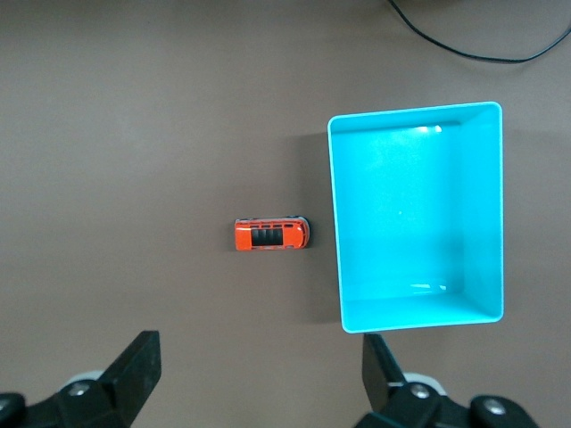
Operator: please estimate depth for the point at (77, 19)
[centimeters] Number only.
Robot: 56.8
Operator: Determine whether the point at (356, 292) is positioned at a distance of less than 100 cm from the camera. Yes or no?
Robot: Yes.
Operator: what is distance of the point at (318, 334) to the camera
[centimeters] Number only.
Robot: 62.6
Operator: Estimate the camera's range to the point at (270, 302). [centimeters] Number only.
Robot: 62.1
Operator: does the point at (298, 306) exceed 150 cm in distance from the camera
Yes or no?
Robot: No.
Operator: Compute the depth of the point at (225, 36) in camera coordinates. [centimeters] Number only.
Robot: 56.5
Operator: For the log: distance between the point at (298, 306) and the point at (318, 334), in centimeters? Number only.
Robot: 6.5
